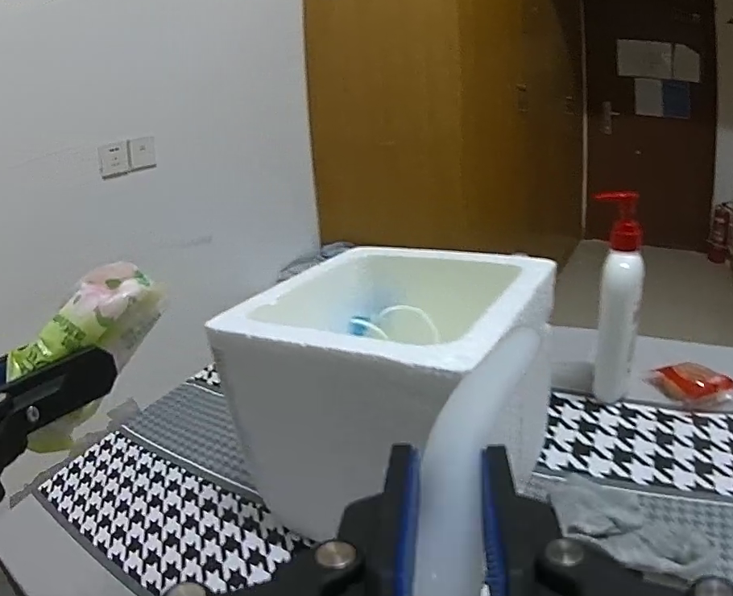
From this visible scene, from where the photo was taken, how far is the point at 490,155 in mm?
1681

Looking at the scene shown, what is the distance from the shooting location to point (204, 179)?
4.486 feet

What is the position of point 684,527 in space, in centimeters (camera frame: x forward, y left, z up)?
(25.8, -21.2, -15.6)

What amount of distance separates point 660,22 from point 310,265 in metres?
3.216

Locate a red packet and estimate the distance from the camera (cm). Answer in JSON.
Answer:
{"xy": [691, 382], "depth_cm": 39.6}

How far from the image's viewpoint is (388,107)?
5.059 ft

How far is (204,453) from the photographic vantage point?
43.3 centimetres

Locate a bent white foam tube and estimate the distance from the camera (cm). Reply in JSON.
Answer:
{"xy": [463, 468], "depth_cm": 11.2}

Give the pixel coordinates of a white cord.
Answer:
(382,324)

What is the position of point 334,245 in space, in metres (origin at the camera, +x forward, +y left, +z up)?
(1.840, 0.121, 0.196)

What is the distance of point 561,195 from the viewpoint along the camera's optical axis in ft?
9.338

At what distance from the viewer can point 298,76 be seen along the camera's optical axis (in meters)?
1.621

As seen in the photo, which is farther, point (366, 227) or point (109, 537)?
point (366, 227)

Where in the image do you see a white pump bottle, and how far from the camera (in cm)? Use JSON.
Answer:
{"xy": [620, 316], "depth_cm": 39.4}

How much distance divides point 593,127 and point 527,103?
5.766 ft

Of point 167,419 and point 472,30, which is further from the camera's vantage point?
point 472,30

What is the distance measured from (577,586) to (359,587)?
0.118 feet

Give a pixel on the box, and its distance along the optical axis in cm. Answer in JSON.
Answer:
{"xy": [365, 411], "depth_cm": 24.0}

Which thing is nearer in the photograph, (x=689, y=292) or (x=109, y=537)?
(x=109, y=537)

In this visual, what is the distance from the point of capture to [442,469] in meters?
0.112

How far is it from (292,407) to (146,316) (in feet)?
0.380

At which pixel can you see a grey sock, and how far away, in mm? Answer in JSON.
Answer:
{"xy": [632, 524], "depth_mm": 257}

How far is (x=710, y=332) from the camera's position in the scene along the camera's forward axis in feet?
6.656
